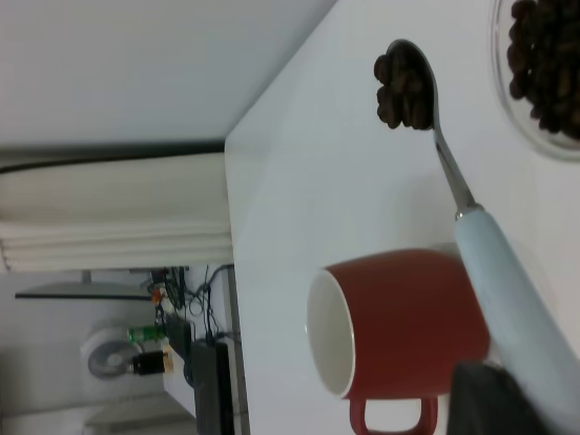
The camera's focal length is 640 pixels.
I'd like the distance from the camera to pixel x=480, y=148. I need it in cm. 37.5
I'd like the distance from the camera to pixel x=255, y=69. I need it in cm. 71.4
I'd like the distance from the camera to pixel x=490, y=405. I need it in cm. 10.5
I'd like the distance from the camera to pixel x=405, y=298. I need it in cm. 35.7
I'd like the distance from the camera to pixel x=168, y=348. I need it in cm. 224.0
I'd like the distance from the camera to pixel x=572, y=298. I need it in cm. 31.5
